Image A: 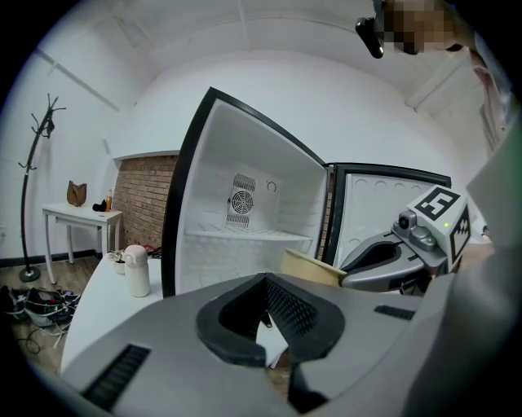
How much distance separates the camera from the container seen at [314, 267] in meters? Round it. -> 0.15 m.
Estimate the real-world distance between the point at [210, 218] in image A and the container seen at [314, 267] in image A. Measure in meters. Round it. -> 0.33 m.
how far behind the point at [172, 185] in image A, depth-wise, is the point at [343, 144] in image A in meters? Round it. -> 0.54 m.
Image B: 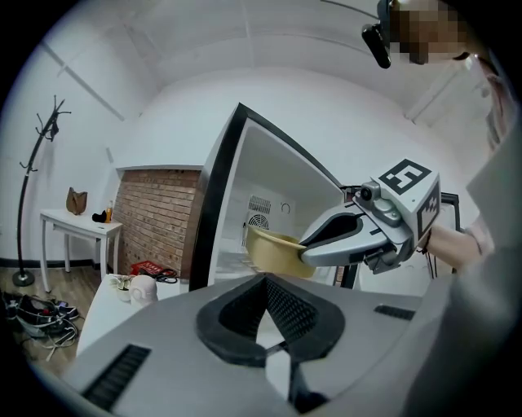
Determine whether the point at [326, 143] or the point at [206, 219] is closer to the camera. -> The point at [206, 219].
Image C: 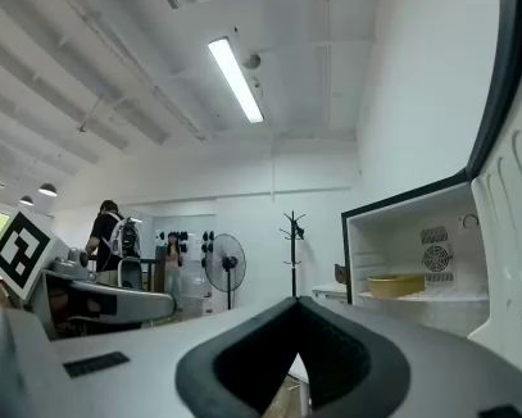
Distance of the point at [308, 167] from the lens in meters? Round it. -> 3.07 m.
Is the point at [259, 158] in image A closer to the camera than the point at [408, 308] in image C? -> Yes.
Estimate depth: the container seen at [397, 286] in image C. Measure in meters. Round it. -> 0.39 m.
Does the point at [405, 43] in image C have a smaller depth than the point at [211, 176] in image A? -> No.
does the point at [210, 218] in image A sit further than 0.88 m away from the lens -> No.
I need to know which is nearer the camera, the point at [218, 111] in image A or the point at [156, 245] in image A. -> The point at [218, 111] in image A.
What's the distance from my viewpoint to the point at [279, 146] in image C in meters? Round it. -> 3.33 m.
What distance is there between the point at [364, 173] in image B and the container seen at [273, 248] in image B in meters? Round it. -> 0.93 m.
